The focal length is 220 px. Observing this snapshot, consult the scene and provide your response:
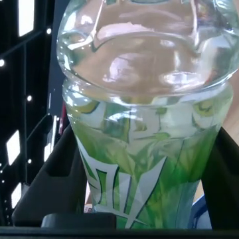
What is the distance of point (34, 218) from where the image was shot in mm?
66

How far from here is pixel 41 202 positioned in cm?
7.1

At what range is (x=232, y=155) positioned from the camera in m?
0.088

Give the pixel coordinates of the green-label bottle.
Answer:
[146, 133]

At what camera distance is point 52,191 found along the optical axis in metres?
0.076
